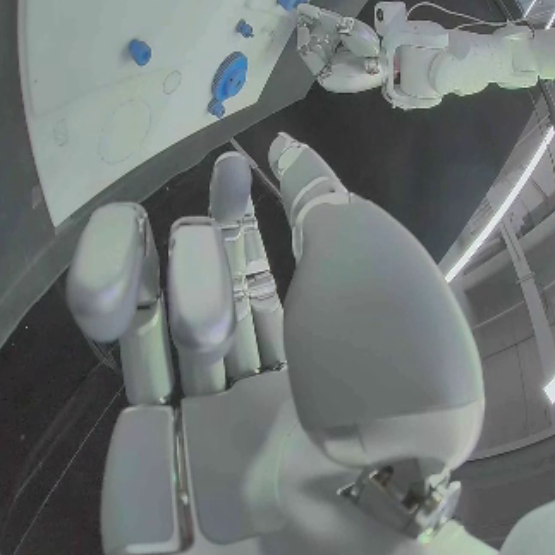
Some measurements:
The photo places the spot at pixel (174, 69) at a depth of 17.8 cm.
In the real scene, the spot at pixel (174, 69) and the spot at pixel (186, 158) are separated by 17.1 cm, point to point.
Relative to the camera, the spot at pixel (186, 158) sits at a depth of 34.3 cm.
Measured from the camera, the spot at pixel (494, 317) is 192.2 cm away.
The depth of the spot at pixel (109, 129) is 16.0 cm.
The distance from the spot at pixel (437, 215) to the spot at pixel (267, 85) is 107.1 cm.
